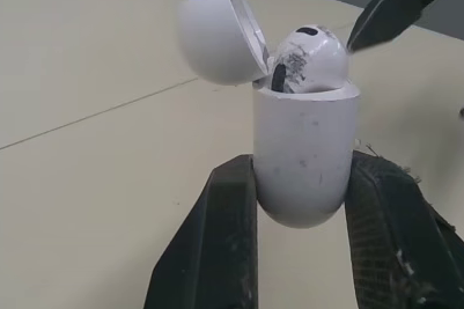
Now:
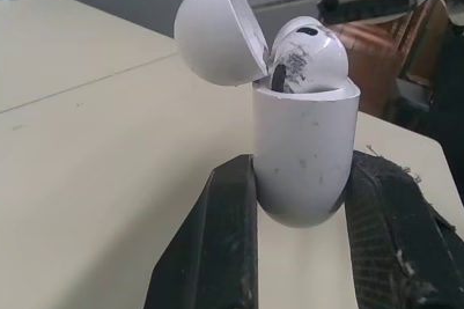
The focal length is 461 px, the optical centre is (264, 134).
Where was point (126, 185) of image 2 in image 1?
hidden
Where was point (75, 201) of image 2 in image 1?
hidden
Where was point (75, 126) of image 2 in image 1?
hidden
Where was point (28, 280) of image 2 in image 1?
hidden
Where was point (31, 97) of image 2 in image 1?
hidden
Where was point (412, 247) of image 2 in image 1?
on the gripper
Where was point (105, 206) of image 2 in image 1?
hidden
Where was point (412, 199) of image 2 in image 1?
on the gripper
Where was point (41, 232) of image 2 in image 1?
hidden
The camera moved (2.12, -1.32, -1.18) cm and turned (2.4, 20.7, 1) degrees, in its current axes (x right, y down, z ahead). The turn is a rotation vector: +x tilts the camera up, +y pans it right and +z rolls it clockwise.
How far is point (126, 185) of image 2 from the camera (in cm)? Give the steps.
In image 1: hidden, so can't triangulate
Depth ≈ 30.7 cm
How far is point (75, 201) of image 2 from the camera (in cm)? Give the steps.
In image 1: hidden, so can't triangulate
Depth ≈ 27.5 cm
